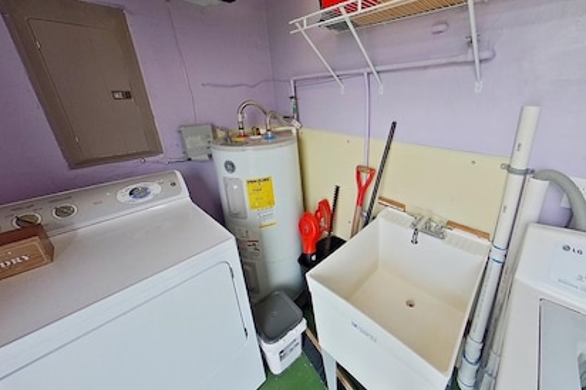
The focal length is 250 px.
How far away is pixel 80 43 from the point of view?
1.45 meters

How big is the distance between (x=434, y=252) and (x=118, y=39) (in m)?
2.00

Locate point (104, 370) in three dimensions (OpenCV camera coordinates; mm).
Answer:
(-556, 550, 1072)

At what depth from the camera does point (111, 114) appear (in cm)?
160

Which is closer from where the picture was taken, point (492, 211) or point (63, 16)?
point (492, 211)

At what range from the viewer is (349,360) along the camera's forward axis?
105cm

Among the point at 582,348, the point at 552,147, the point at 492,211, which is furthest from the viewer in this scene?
the point at 492,211

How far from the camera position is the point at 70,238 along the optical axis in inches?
56.8

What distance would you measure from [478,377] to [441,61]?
1.50 m

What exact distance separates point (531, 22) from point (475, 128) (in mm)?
420

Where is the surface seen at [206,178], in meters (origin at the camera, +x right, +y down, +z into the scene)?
(-0.53, -0.15, 1.99)

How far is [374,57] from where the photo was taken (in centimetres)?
118

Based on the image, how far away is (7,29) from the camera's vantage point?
1325 mm

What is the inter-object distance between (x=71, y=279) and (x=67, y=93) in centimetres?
92

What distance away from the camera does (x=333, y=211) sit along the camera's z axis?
5.86 ft

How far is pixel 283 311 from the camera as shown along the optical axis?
5.48 feet

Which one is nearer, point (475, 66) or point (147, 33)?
point (475, 66)

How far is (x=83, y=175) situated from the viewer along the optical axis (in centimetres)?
163

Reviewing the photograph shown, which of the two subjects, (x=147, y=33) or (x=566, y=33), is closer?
(x=566, y=33)

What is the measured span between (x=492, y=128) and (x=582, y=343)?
75 centimetres

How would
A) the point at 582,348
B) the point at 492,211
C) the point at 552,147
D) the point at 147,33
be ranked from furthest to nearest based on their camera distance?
the point at 147,33
the point at 492,211
the point at 552,147
the point at 582,348

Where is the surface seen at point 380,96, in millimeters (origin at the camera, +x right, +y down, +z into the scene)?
(518, -559, 1243)

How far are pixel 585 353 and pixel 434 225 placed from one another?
0.66 meters
